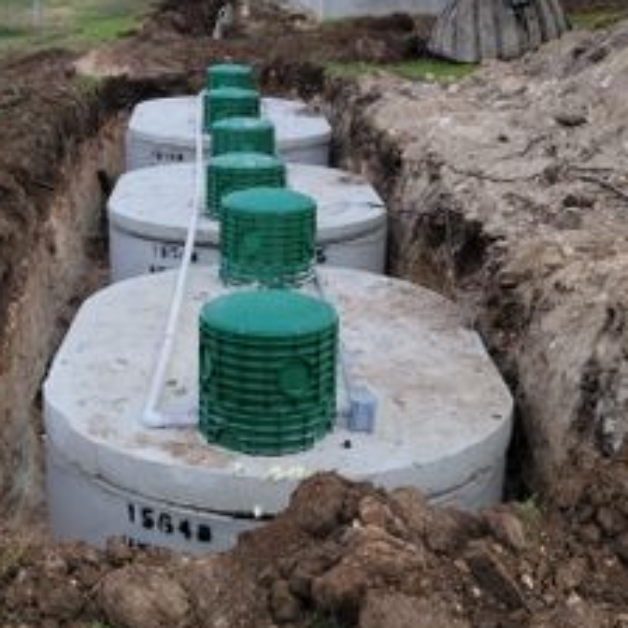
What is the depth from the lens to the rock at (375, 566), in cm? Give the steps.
Edge pixels: (313, 605), (421, 547)
Physical size across the view ≈ 35.4 cm
Size in pixels = √((421 − 313)² + (605 − 547)²) = 123 px
Focal length ≈ 1140 px
Depth = focal length × physical size ÷ size in pixels = 1140 × 35.4 ÷ 123 = 328.1 cm
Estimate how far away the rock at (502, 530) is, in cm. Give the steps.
Edge pixels: (492, 508), (524, 551)
Physical size across the view ≈ 16.9 cm
Size in pixels = √((524 − 492)² + (551 − 508)²) = 54 px
Depth = focal length × physical size ÷ size in pixels = 1140 × 16.9 ÷ 54 = 356.8 cm
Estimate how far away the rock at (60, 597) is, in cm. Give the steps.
Edge pixels: (36, 599), (84, 599)
Physical size across the view ≈ 14.5 cm
Size in pixels = 84 − 36 = 48 px
Depth = focal length × physical size ÷ size in pixels = 1140 × 14.5 ÷ 48 = 344.4 cm
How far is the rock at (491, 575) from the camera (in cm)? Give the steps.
Edge pixels: (470, 543), (514, 611)
Physical size across the view ≈ 23.8 cm
Size in pixels = √((514 − 470)² + (611 − 543)²) = 81 px
Depth = focal length × physical size ÷ size in pixels = 1140 × 23.8 ÷ 81 = 335.0 cm
